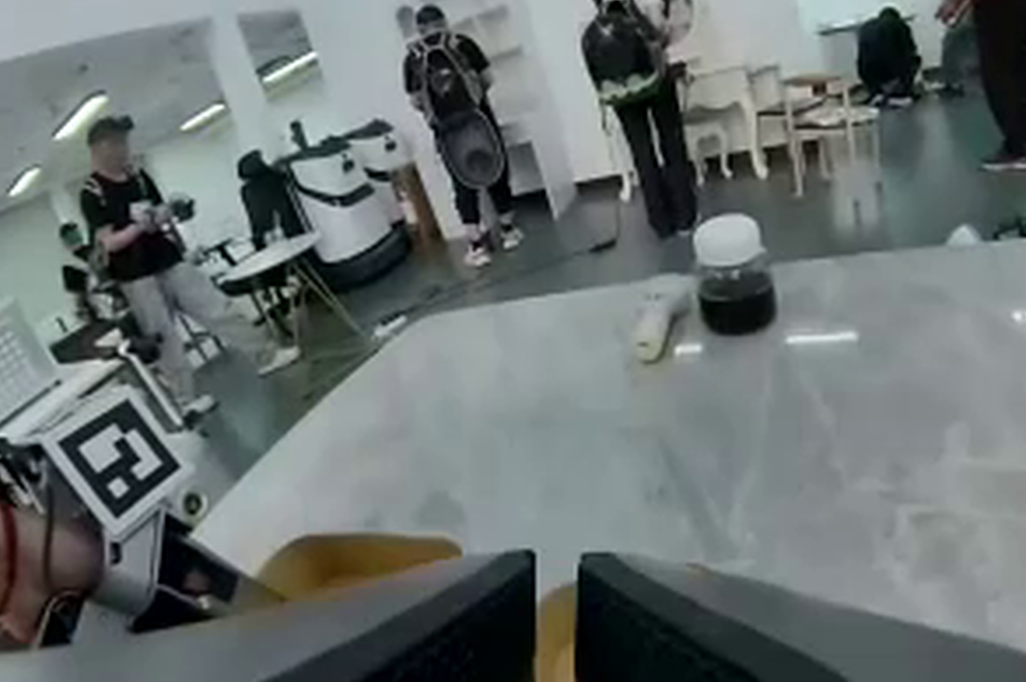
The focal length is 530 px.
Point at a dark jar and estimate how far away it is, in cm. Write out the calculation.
Pixel: (737, 278)
Endpoints: (735, 215), (735, 334)
Apparent size = 334 - 215 = 119 px
True size ≈ 11.8 cm
Distance = focal length × true size / apparent size = 530 × 11.8 / 119 = 52.6 cm
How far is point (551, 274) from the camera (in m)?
2.930
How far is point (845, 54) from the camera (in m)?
4.356
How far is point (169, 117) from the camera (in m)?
3.807
